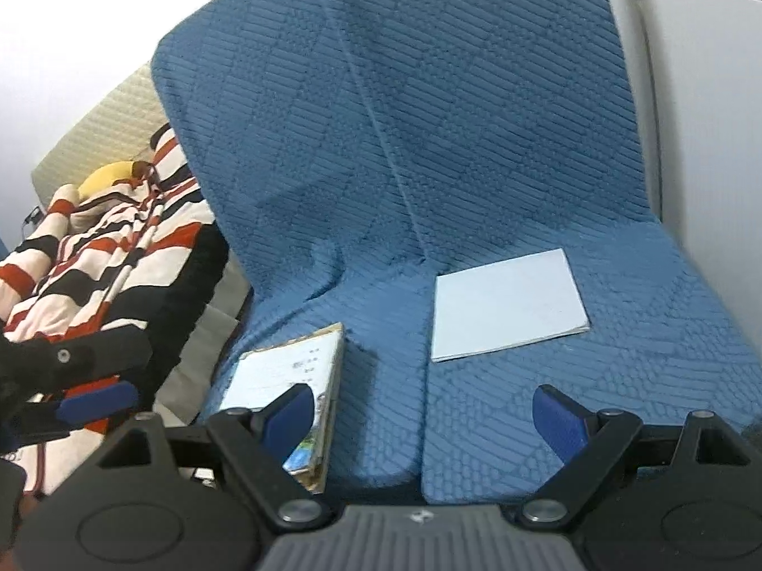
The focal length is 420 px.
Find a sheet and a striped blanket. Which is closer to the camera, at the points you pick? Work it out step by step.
Sheet: at (506, 307), depth ≈ 52.9 cm
Striped blanket: at (107, 259), depth ≈ 80.4 cm
Compare the depths: 52.9 < 80.4
Answer: sheet
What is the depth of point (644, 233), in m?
0.545
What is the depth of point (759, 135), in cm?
33.5
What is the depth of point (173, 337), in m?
0.579
